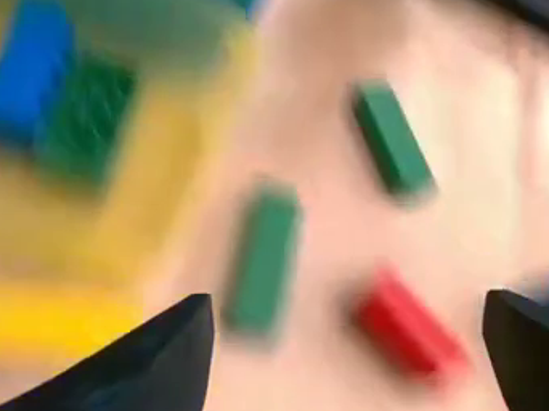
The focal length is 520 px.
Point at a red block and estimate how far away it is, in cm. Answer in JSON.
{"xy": [408, 329], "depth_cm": 24.8}
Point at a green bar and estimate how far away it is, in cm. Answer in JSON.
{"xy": [262, 260], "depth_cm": 24.9}
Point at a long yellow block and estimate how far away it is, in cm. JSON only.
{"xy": [24, 320], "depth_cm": 20.1}
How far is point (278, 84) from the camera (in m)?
0.320
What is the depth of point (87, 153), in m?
0.227
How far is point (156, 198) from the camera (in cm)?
25.8
